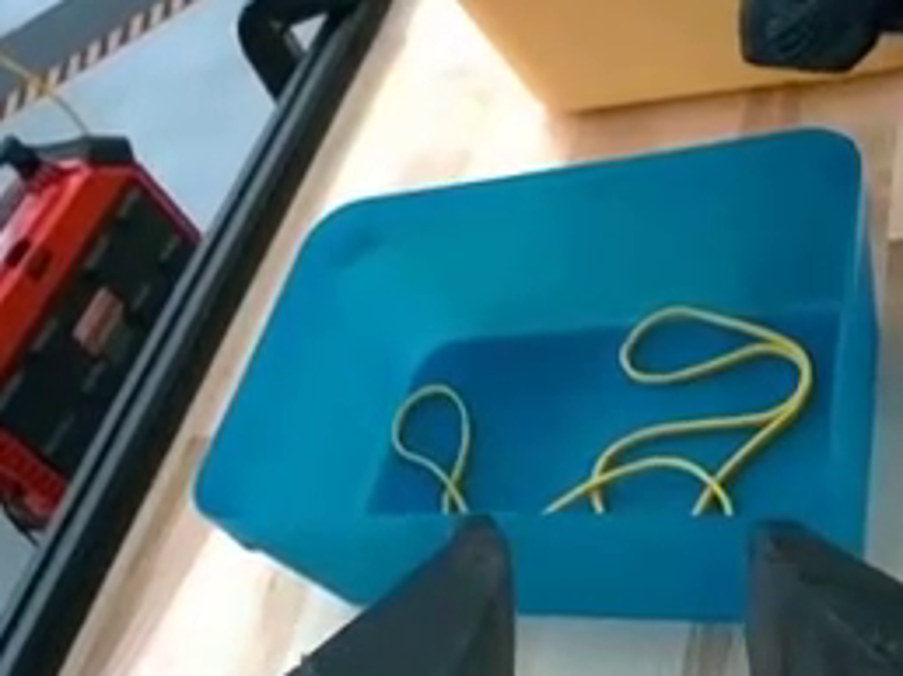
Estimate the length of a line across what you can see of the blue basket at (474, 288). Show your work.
Real size ≈ 13.3 cm
Edge pixels: (537, 176), (537, 611)
Apparent size = 611 − 176 = 435 px
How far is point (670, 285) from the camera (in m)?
0.370
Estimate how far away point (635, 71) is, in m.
0.442
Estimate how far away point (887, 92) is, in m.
0.409
